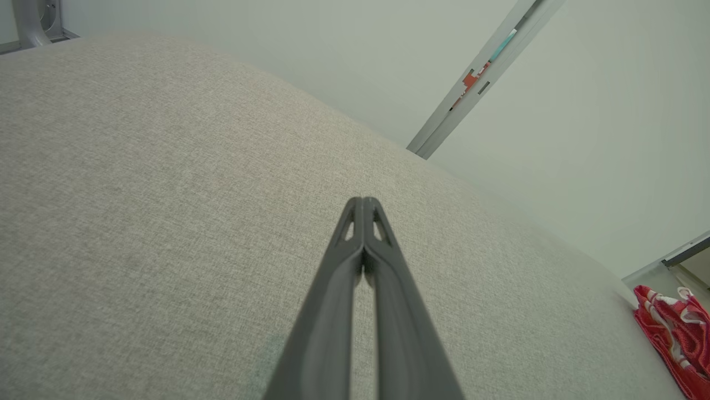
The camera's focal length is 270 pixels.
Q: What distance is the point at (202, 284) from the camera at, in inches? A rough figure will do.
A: I'd estimate 6 in.
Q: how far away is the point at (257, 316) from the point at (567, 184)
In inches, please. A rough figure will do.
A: It's about 37 in.
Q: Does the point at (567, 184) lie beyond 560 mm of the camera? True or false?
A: True
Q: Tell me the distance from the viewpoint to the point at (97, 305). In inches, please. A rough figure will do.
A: About 5 in.
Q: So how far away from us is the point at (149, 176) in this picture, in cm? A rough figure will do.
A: The camera is 18 cm from the point at (149, 176).
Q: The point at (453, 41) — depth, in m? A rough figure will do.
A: It's 0.61 m away.
